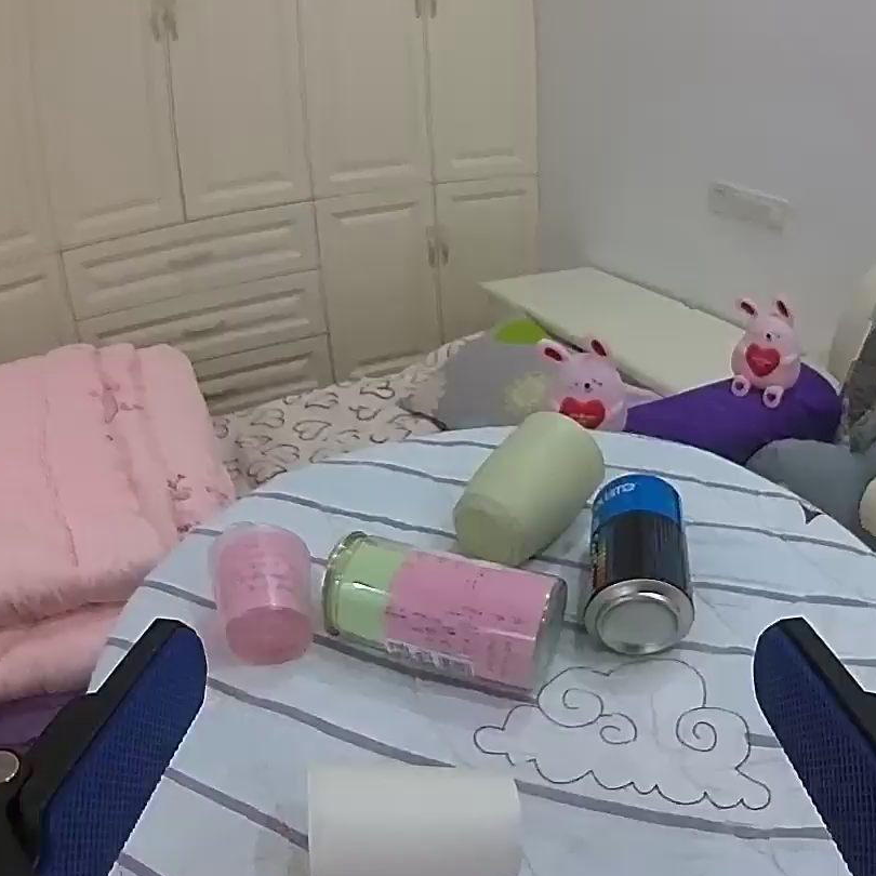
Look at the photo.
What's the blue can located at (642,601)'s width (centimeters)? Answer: 5.8 cm.
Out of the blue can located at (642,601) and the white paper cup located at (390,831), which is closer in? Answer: The white paper cup.
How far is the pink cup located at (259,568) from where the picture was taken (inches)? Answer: 14.9 in.
